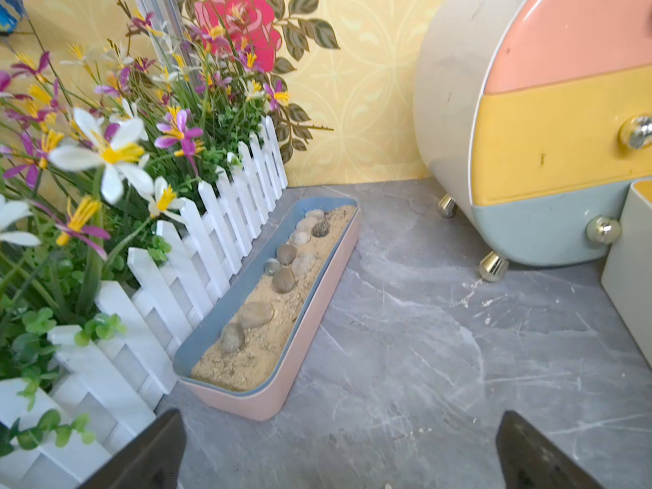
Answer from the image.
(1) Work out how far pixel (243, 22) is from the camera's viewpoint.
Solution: 0.473 m
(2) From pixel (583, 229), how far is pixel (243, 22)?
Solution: 0.494 m
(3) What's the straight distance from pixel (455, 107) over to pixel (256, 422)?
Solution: 0.286 m
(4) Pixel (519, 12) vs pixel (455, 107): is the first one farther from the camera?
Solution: no
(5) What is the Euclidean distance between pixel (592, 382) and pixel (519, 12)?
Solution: 0.248 m
